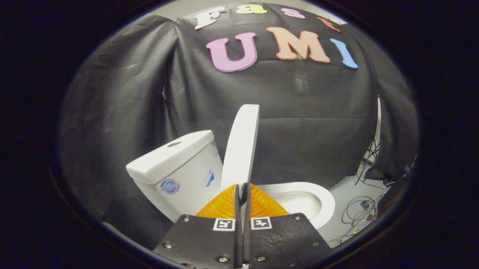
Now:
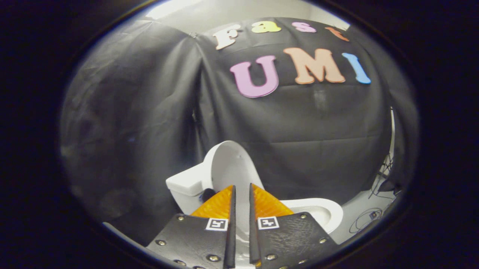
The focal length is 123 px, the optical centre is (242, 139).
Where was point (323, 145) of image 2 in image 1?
[306, 124]
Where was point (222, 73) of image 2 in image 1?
[197, 50]
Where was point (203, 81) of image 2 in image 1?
[176, 59]
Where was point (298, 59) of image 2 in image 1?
[281, 37]
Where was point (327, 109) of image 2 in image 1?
[310, 86]
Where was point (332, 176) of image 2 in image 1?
[316, 157]
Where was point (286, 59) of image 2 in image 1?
[268, 36]
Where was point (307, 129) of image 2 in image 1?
[287, 106]
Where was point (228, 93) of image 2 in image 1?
[202, 69]
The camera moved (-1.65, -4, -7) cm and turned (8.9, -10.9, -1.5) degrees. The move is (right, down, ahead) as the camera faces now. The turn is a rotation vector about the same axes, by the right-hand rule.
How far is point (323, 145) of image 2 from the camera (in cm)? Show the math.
Same point in image 1: (306, 124)
Lens distortion: too large to triangulate
Depth by eye ≈ 60.4 cm
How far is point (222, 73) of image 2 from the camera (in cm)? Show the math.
Same point in image 1: (197, 50)
Lens distortion: too large to triangulate
Depth by eye ≈ 77.9 cm
